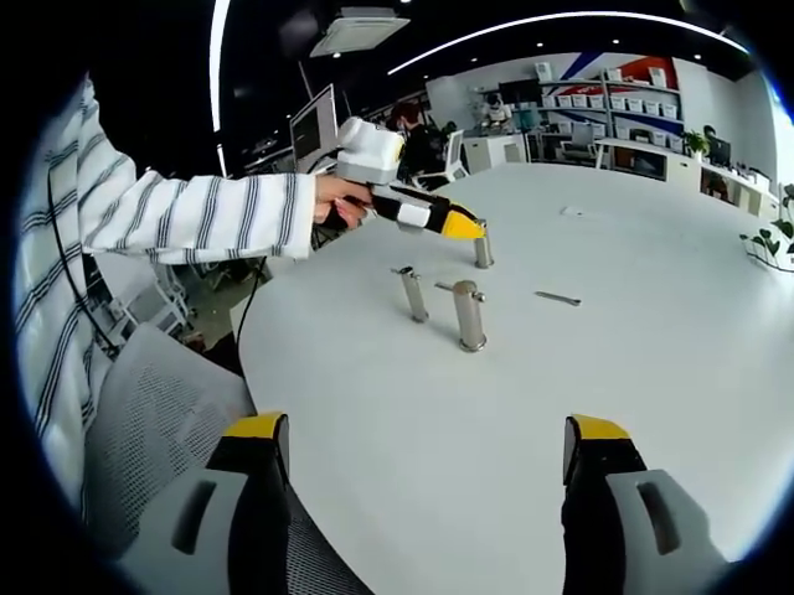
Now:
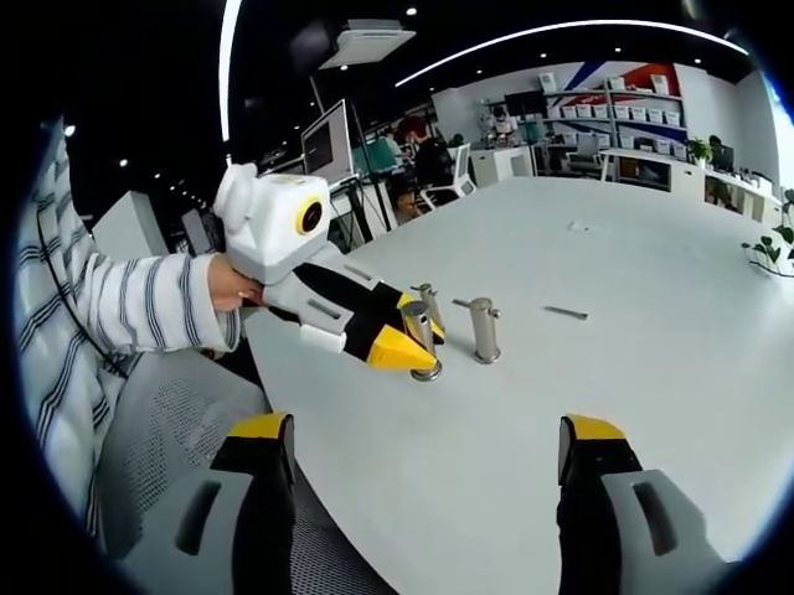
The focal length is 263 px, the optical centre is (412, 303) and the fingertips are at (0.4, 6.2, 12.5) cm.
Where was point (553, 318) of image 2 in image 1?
[544, 303]
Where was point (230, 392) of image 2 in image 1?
[214, 384]
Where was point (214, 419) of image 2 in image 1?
[199, 412]
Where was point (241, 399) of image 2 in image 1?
[225, 392]
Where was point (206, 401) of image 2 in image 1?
[190, 392]
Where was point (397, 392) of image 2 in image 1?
[380, 381]
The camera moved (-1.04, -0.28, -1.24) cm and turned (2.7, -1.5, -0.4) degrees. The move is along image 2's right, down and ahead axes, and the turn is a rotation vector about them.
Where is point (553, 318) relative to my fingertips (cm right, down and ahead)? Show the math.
In image 1: (544, 303)
Lens distortion: small
Corrected for the turn = (544, 303) rotated by (-2.7, 1.5, 0.4) degrees = (553, 316)
Disparity in y = 316 - 318 = -2 px, too small to triangulate
Estimated depth ≈ 26.5 cm
Right of the camera ≈ 15.8 cm
Down from the camera ≈ 1.7 cm
Offset = (right, down, depth) - fingertips = (15.8, 1.7, 26.5) - (0.4, 6.2, 12.5) = (15.4, -4.5, 14.0) cm
Between the fingers? no
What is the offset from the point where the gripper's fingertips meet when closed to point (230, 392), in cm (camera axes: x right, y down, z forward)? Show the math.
In image 1: (214, 384)
Lens distortion: too large to triangulate
Estimated depth ≈ 25.1 cm
Right of the camera ≈ -22.2 cm
Down from the camera ≈ 10.9 cm
Offset = (right, down, depth) - fingertips = (-22.2, 10.9, 25.1) - (0.4, 6.2, 12.5) = (-22.6, 4.7, 12.6) cm
Between the fingers? no
